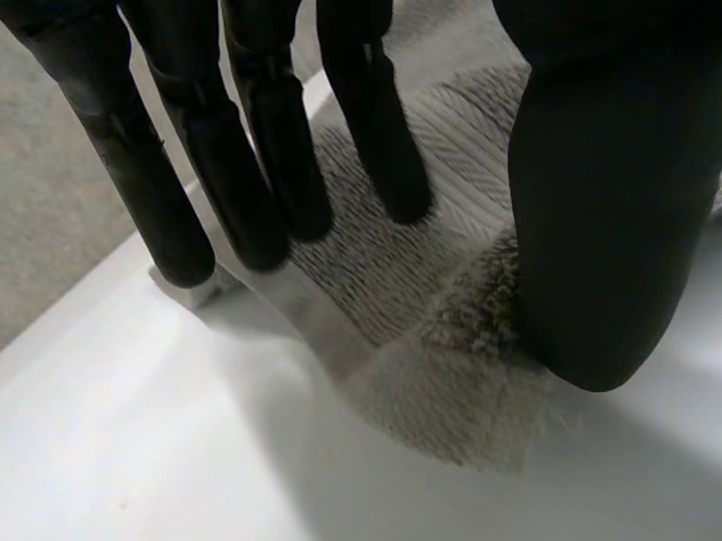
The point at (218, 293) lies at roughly 28 centimetres from the camera.
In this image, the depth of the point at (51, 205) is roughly 54 centimetres.
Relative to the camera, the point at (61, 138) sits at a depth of 54 centimetres.
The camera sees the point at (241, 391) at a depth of 20 centimetres.
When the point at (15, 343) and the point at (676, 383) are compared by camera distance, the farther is the point at (15, 343).
